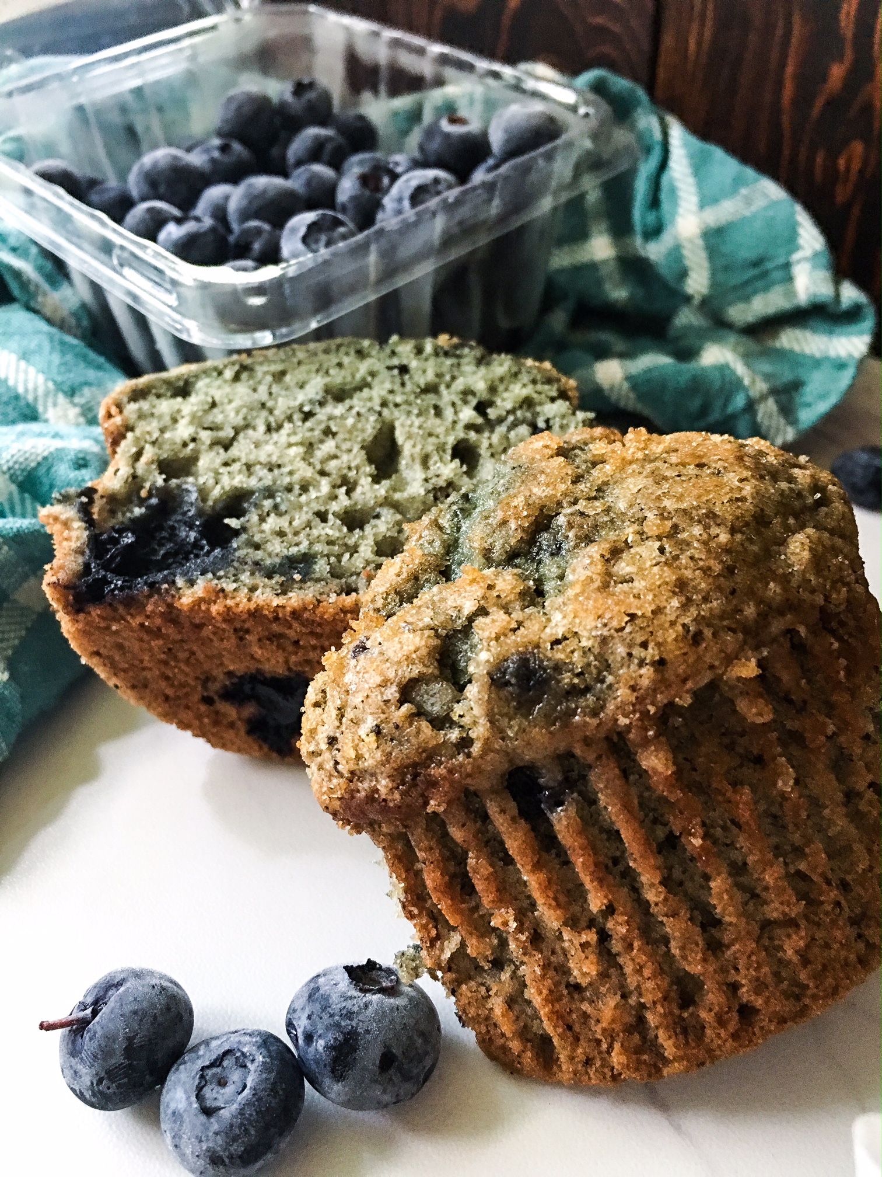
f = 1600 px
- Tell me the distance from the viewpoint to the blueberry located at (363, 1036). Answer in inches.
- Roughly 6.9 in
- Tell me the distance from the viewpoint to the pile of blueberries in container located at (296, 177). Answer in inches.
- Roughly 10.4 in
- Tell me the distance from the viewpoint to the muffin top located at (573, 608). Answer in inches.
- Roughly 6.5 in
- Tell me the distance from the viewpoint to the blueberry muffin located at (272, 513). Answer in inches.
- Roughly 8.3 in
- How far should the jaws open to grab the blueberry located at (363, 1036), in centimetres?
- Roughly 1.5 cm
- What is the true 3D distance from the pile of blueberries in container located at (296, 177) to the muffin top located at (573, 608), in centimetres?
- Roughly 12.7 cm
